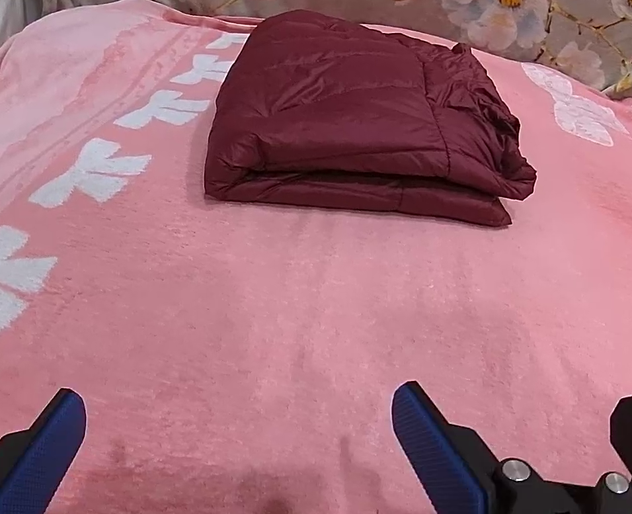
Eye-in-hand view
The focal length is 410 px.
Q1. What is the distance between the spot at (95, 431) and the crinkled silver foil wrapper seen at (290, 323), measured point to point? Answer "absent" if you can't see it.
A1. absent

Q2. Find a pink blanket and give the pixel. Answer "absent" if you can't see it.
A2. (236, 318)

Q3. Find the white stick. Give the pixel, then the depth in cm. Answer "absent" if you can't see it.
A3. absent

